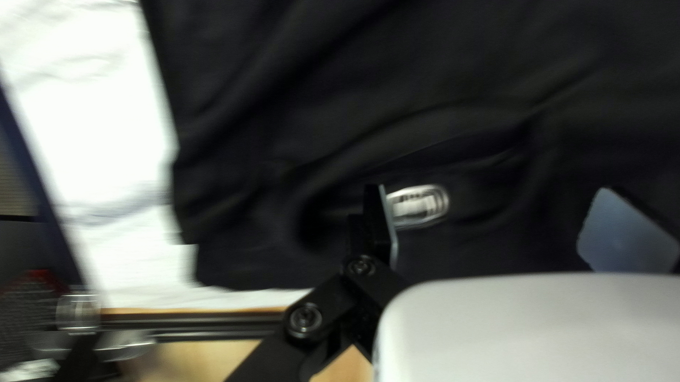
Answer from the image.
the surface at 509,361 camera range: 6 cm
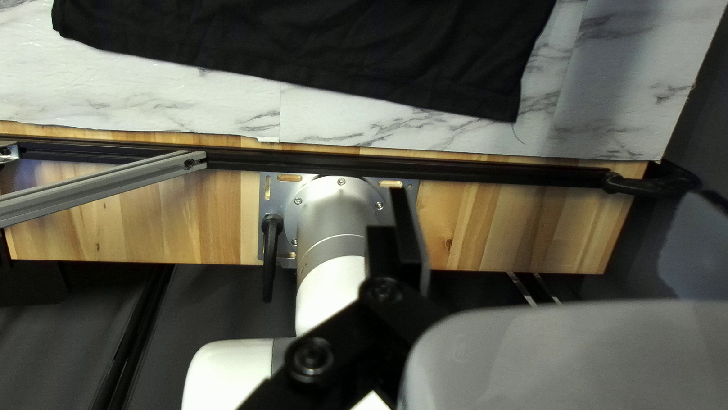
the surface at 334,366 camera range: 9 cm
